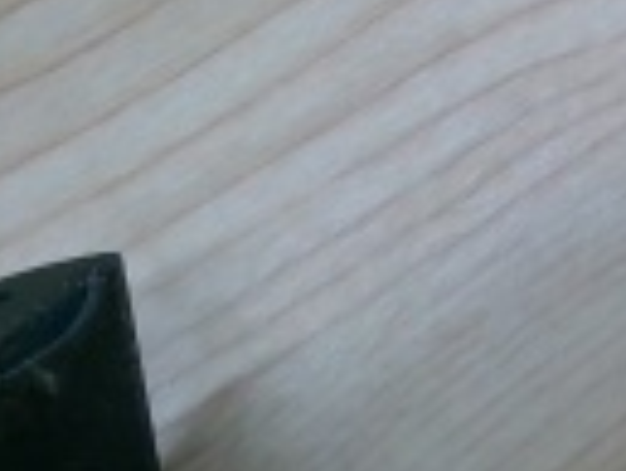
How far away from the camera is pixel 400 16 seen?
0.119m

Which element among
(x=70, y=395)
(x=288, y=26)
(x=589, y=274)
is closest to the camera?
(x=70, y=395)

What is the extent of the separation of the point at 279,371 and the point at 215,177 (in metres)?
0.023

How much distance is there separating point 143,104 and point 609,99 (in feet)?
0.161

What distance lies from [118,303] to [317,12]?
0.158ft

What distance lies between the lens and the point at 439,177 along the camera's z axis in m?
0.109

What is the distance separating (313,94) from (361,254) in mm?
20

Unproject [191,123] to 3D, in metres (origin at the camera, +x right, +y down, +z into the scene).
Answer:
(-0.012, -0.011, 0.118)

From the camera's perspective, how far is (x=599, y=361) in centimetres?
9.6

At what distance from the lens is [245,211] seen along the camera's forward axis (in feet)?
0.367

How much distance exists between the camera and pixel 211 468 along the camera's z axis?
0.101 m

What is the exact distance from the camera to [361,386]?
3.96 inches

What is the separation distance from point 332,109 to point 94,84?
0.085 feet

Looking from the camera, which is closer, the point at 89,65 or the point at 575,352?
the point at 575,352

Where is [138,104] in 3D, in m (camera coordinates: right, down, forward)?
(-0.017, -0.014, 0.121)

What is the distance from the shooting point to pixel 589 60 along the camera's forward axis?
0.364 ft

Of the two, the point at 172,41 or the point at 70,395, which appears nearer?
the point at 70,395

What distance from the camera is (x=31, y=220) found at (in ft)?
0.383

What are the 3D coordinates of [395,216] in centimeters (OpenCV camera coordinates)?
(0.8, -0.2, 10.8)

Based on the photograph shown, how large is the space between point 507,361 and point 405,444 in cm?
1.2

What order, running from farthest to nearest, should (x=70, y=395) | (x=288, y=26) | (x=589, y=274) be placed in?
(x=288, y=26), (x=589, y=274), (x=70, y=395)

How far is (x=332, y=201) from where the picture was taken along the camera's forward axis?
0.110m
